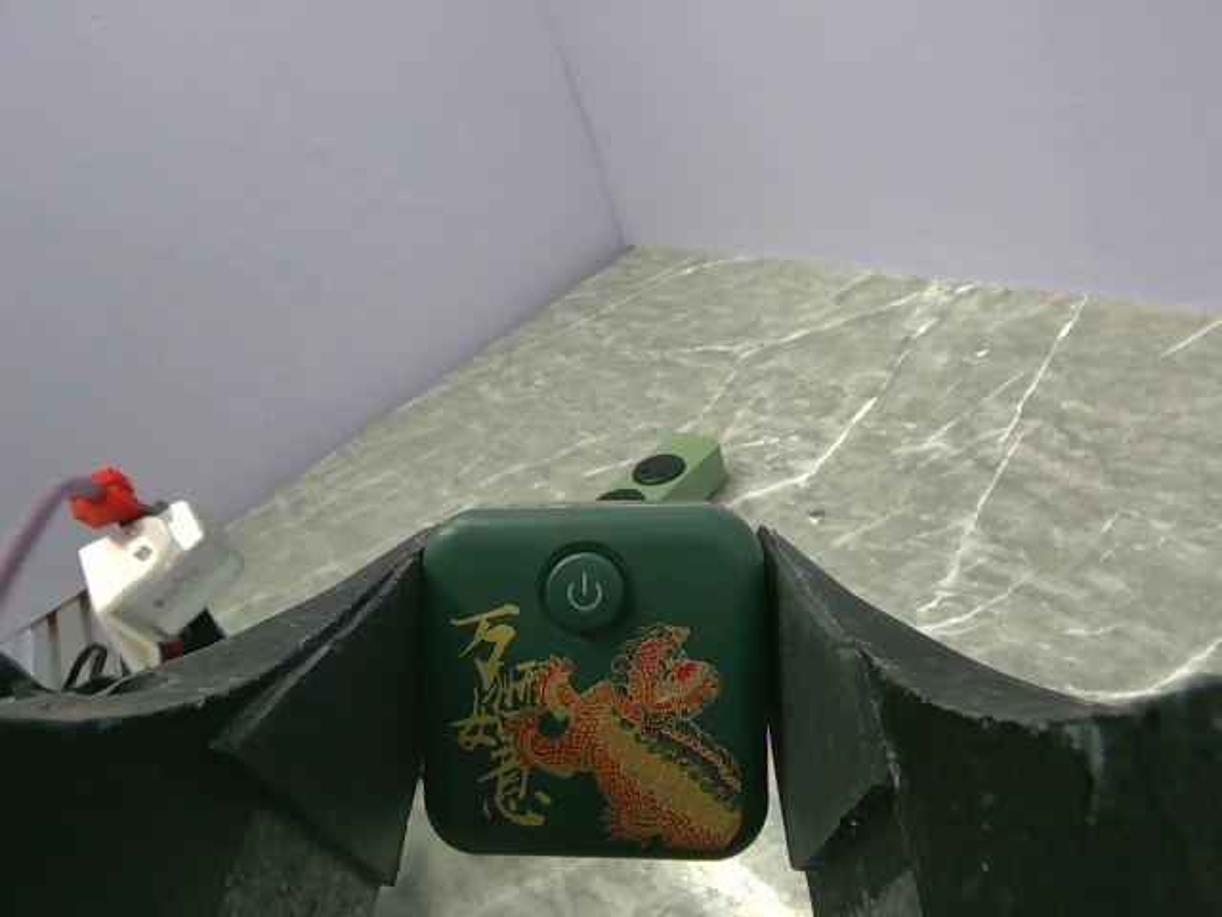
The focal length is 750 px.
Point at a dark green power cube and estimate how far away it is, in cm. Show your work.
Location: (596, 629)
Edges: (595, 505), (595, 854)
Size in pixels = 854 - 505 = 349 px
Real size ≈ 5.4 cm
Depth = focal length * real size / size in pixels = 750 * 5.4 / 349 = 11.6 cm
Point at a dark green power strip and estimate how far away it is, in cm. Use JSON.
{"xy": [684, 467], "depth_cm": 50.7}
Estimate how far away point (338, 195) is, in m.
0.768
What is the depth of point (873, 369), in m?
0.576
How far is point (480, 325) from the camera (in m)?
0.907
